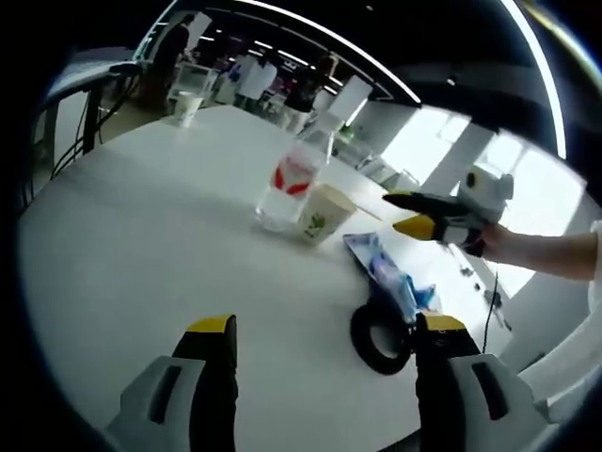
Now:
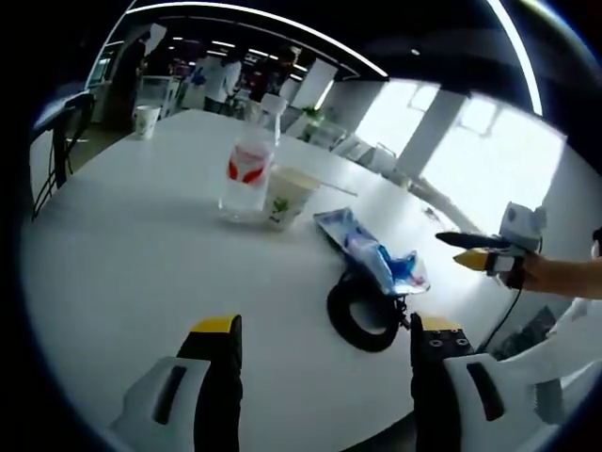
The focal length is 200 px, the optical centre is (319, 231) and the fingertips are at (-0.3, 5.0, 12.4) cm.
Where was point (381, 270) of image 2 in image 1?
[406, 299]
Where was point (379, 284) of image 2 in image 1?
[401, 312]
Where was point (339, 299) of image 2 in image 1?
[361, 322]
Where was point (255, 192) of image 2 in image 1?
[295, 204]
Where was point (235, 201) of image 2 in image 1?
[273, 209]
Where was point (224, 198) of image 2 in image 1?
[262, 203]
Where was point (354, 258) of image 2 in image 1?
[380, 284]
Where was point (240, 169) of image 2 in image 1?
[287, 180]
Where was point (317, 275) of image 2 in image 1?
[343, 296]
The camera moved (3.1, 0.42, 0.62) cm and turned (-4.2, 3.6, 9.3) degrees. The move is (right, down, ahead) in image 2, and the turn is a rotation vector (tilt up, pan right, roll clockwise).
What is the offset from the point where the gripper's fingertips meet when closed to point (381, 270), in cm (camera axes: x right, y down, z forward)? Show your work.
Same point in image 1: (406, 299)
Lens distortion: too large to triangulate
Depth ≈ 22.9 cm
Right of the camera ≈ 7.5 cm
Down from the camera ≈ 4.6 cm
Offset = (right, down, depth) - fingertips = (7.5, 4.6, 22.9) - (-0.3, 5.0, 12.4) = (7.8, -0.4, 10.5) cm
Between the fingers? no
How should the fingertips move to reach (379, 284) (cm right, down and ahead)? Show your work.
Same point in image 1: (401, 312)
Lens distortion: too large to triangulate
Depth ≈ 22.7 cm
Right of the camera ≈ 7.2 cm
Down from the camera ≈ 6.4 cm
Offset = (right, down, depth) - fingertips = (7.2, 6.4, 22.7) - (-0.3, 5.0, 12.4) = (7.5, 1.4, 10.3) cm
Between the fingers? no
